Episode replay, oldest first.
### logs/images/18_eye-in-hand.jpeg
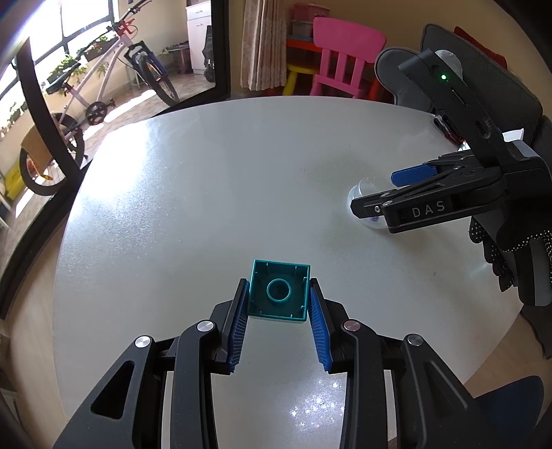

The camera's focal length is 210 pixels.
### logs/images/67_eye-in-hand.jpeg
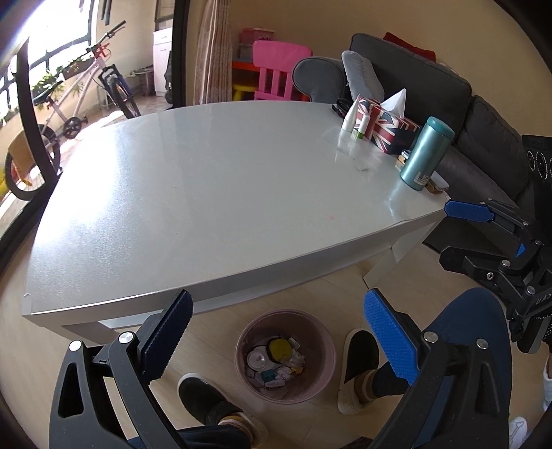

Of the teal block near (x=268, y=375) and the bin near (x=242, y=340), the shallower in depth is the bin.
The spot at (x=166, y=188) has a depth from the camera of 28.0 centimeters.
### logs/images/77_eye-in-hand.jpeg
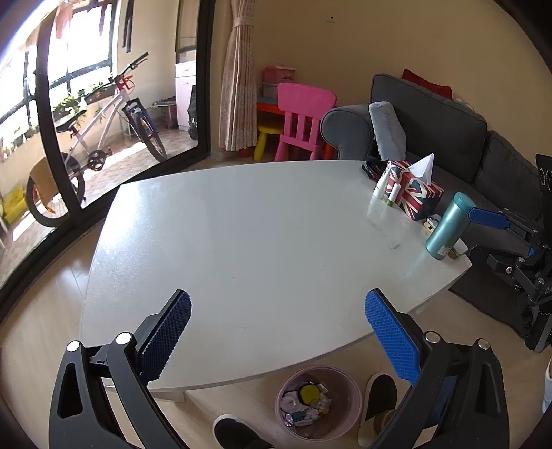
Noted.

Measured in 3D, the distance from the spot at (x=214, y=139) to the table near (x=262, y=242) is 140.0 centimeters.
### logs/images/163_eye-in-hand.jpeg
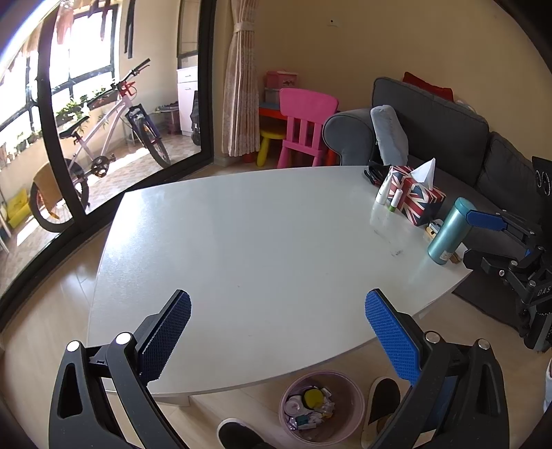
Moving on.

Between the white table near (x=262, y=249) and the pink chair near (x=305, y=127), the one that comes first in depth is the white table.
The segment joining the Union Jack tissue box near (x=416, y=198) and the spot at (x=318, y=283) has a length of 37.0 centimeters.
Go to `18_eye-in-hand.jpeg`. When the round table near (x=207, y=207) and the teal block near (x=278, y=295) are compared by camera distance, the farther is the round table.
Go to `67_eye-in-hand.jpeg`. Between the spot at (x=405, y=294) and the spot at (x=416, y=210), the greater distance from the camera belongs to the spot at (x=405, y=294).
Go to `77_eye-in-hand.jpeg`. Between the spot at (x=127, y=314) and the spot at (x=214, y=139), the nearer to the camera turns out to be the spot at (x=127, y=314).
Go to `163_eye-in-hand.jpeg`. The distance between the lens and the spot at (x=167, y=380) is 21.2 centimeters.
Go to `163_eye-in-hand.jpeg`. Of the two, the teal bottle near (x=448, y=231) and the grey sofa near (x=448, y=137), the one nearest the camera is the teal bottle.
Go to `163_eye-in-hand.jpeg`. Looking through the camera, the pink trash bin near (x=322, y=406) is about 49.6 centimeters away.
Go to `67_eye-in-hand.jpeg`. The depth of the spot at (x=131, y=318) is 35.5 centimeters.
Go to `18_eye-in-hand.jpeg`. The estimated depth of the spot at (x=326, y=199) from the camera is 22.9 centimeters.
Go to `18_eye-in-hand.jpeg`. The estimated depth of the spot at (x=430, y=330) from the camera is 15.5 centimeters.
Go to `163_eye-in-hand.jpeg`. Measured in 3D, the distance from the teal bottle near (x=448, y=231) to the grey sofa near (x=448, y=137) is 94.4 centimeters.
